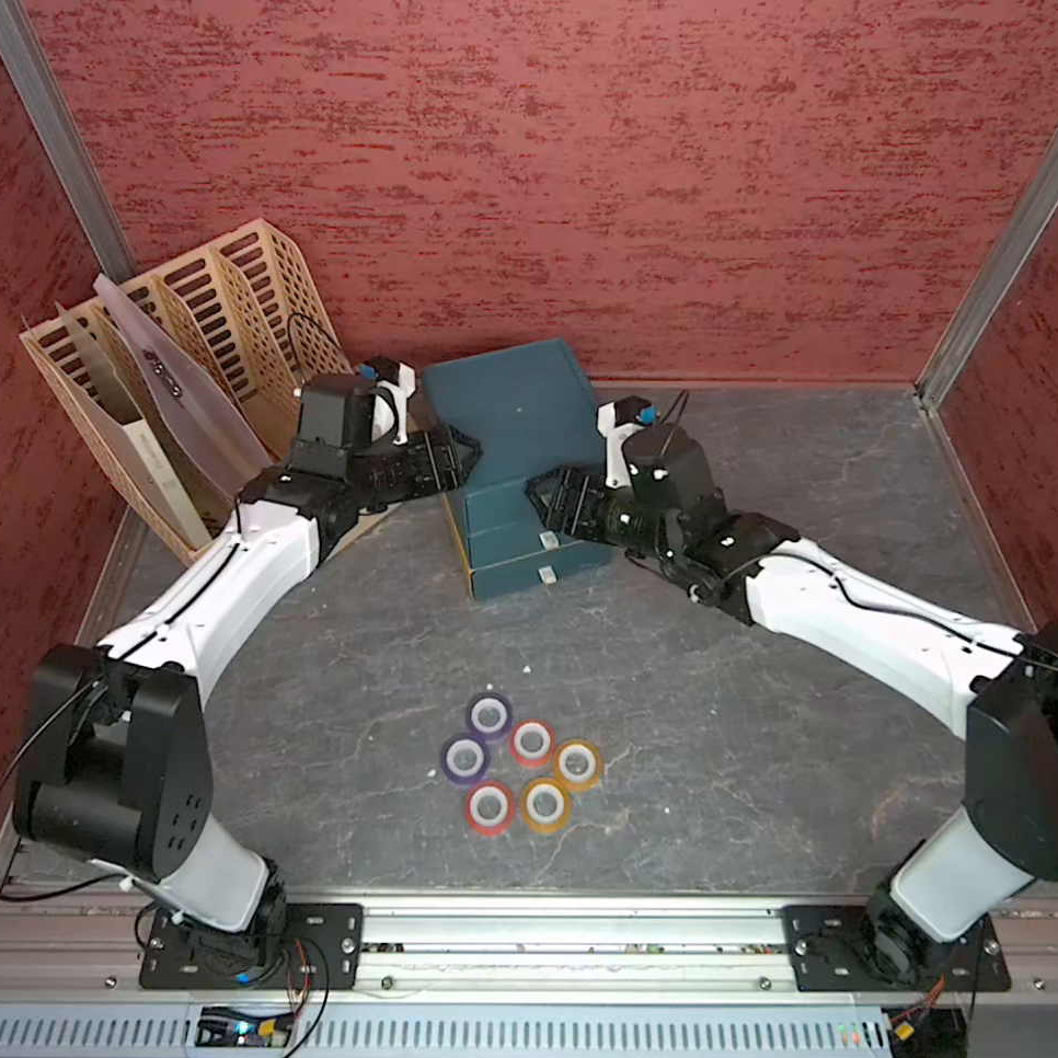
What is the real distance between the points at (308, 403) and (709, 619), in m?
0.574
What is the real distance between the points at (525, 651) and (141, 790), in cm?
56.0
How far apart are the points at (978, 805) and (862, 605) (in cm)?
13.5
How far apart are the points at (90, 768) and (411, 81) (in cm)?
76.1
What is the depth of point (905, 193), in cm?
101.8
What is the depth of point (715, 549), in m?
0.631
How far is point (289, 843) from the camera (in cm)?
81.9
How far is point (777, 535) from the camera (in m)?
0.628
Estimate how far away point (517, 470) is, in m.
0.837
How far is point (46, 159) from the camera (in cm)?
94.4
